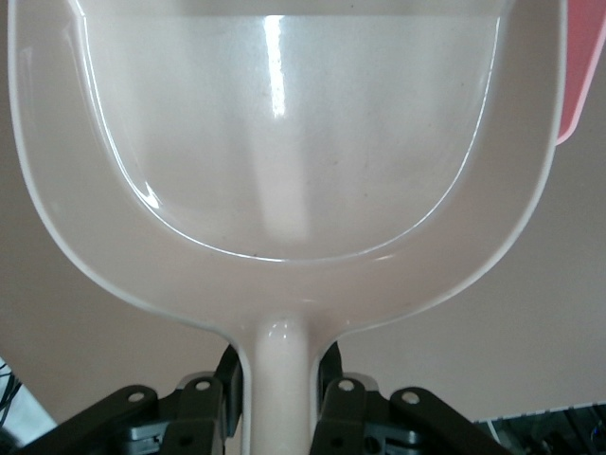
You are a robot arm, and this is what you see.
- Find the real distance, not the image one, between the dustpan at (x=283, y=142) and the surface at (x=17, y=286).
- Close to 13.9 inches.
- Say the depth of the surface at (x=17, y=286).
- Depth: 14.9 inches.
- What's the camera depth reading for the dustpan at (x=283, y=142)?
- Around 8.1 inches.
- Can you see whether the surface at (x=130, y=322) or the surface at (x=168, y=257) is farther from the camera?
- The surface at (x=130, y=322) is deeper.
